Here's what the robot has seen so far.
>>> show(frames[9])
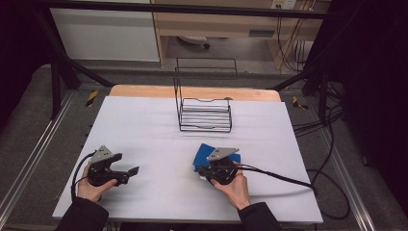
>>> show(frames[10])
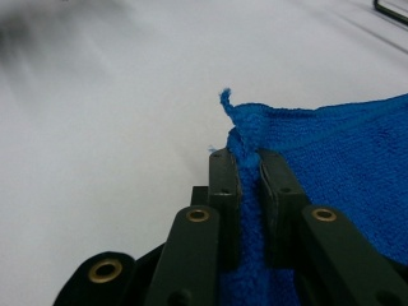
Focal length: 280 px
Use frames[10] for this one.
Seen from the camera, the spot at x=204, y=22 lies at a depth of 0.24 m.
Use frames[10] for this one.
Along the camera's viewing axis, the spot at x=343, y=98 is 0.18 m out.
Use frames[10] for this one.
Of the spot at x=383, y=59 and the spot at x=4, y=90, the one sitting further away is the spot at x=4, y=90.
